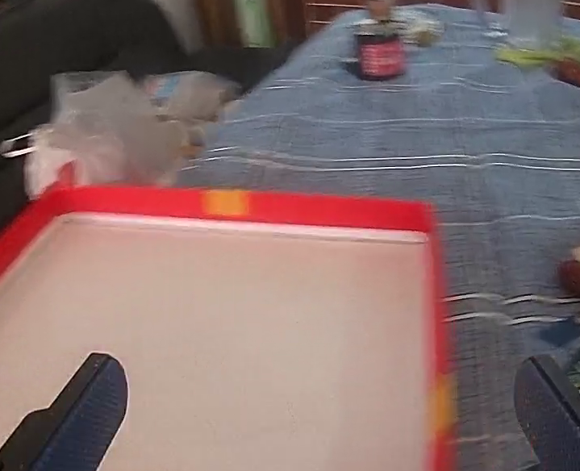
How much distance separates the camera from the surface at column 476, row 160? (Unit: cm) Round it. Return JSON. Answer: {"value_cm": 36}
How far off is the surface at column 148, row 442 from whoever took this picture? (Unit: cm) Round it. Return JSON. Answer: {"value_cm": 19}
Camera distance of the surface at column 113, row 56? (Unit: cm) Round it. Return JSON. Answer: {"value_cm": 116}
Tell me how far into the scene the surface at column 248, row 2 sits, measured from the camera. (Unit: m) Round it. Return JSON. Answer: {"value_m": 1.51}
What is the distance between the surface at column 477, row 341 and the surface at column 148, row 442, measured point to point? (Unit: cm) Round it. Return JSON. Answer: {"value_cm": 16}
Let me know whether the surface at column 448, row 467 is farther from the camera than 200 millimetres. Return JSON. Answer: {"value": false}
